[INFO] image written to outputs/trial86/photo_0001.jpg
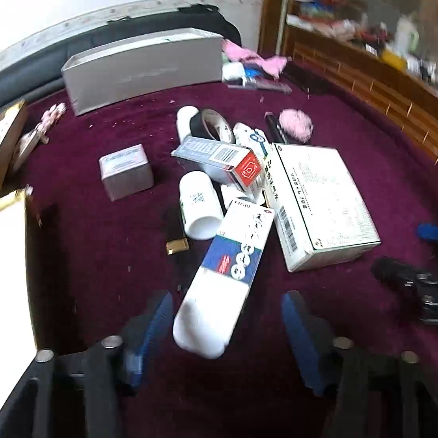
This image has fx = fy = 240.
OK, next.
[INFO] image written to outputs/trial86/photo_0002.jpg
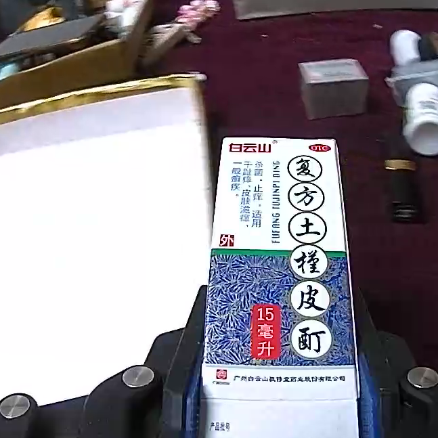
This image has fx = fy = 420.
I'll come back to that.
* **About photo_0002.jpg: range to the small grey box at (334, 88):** 12 in
